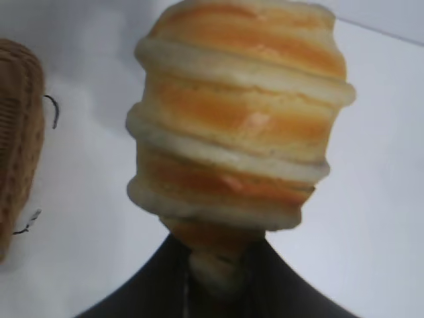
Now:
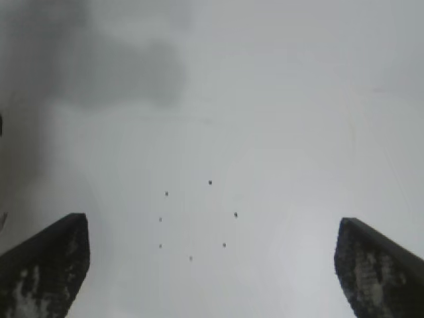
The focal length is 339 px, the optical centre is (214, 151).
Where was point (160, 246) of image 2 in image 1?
out of view
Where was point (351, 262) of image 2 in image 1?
on the gripper
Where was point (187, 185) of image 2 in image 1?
out of view
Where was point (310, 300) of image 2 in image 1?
out of view
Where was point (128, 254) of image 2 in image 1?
out of view
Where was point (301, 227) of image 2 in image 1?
out of view
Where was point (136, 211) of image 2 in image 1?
out of view
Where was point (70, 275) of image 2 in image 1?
on the gripper
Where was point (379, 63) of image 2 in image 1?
out of view
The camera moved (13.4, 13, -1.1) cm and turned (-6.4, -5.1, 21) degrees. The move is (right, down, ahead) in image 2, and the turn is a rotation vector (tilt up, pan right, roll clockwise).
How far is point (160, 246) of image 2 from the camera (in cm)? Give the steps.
Same point in image 1: out of view, so can't triangulate
Depth ≈ 37.7 cm
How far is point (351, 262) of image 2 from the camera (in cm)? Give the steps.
Same point in image 1: it moves with the camera, so can't triangulate
Depth ≈ 11.1 cm
